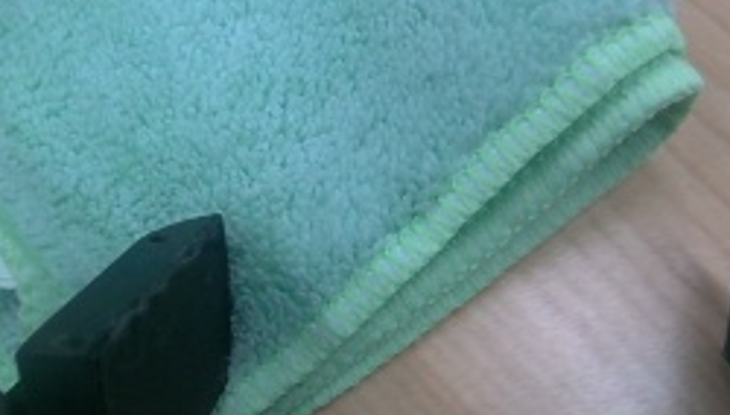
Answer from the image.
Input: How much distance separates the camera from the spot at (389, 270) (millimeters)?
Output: about 85 millimetres
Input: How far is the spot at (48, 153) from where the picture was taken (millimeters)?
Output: about 106 millimetres
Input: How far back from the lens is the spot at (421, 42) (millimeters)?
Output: about 94 millimetres
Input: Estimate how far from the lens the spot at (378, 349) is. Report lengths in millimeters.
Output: about 99 millimetres
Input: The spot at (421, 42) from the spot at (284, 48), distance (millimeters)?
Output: about 23 millimetres
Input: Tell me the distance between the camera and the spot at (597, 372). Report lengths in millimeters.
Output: about 98 millimetres
